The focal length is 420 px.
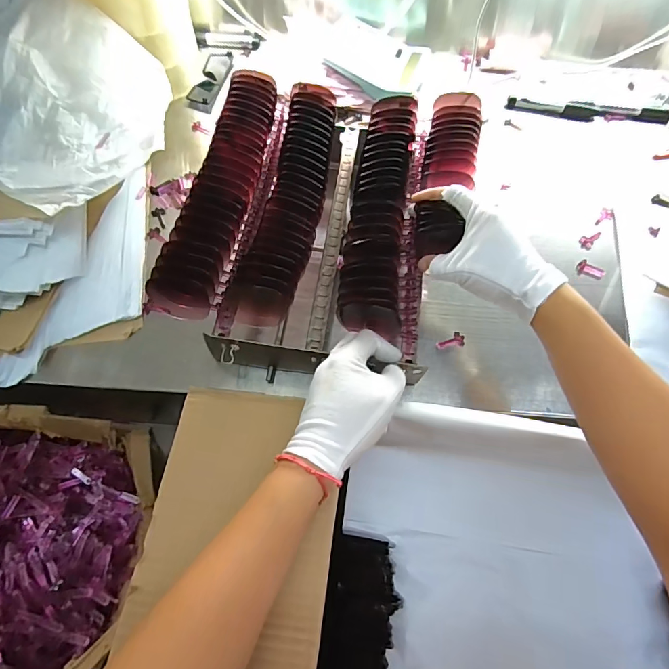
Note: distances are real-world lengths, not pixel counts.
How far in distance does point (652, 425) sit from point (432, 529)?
0.240 m

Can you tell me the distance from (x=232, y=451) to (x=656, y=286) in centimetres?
49.7

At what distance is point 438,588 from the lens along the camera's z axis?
0.420 metres

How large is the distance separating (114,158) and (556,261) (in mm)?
518

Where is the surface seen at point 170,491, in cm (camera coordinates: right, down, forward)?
(-13.8, 13.2, 35.4)

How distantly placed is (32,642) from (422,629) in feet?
1.197

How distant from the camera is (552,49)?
76.6 cm

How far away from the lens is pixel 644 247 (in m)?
0.517

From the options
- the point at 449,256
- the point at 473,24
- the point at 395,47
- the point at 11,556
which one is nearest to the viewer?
the point at 449,256

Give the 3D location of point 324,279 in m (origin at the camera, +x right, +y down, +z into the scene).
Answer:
(-0.010, -0.055, 0.418)

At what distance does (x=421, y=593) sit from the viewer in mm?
418

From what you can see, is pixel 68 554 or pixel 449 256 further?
pixel 68 554

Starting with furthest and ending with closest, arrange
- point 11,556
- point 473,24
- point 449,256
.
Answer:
point 473,24 → point 11,556 → point 449,256

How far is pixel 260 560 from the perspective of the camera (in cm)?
26.5

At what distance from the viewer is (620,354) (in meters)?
0.294

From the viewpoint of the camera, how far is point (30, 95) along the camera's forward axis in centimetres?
44.4

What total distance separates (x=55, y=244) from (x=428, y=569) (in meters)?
0.505

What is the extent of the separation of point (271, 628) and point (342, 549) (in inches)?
4.25

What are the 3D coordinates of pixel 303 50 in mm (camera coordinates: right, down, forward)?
(-44, -406, 603)

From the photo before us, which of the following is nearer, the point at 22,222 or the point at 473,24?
the point at 22,222

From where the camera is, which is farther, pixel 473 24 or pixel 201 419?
pixel 473 24

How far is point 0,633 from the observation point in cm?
38.7

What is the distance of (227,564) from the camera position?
261 millimetres
